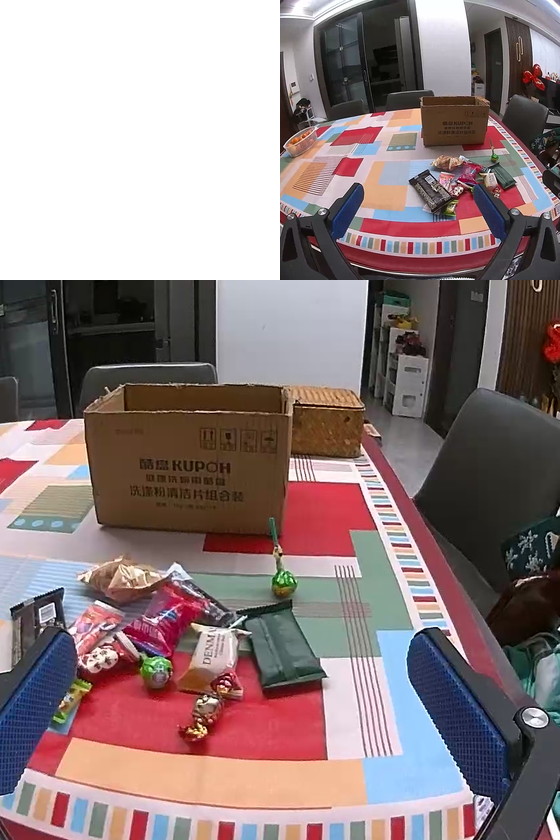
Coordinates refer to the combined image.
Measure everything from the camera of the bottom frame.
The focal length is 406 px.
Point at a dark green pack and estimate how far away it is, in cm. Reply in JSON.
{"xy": [280, 645], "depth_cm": 32.2}
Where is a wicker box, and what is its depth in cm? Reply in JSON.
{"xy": [329, 428], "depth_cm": 68.8}
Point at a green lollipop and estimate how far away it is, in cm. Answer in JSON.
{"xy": [283, 579], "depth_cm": 38.1}
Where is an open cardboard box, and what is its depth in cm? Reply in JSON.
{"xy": [191, 457], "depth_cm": 43.4}
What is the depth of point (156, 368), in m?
0.99
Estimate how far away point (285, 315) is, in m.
1.46
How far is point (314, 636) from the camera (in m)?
0.34
